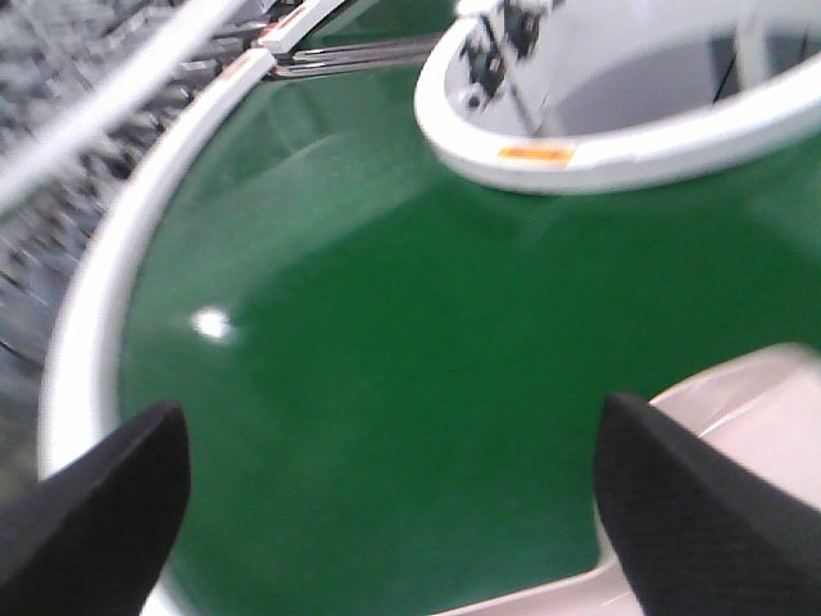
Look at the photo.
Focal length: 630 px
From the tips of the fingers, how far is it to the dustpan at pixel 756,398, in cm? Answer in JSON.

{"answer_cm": 36.3}

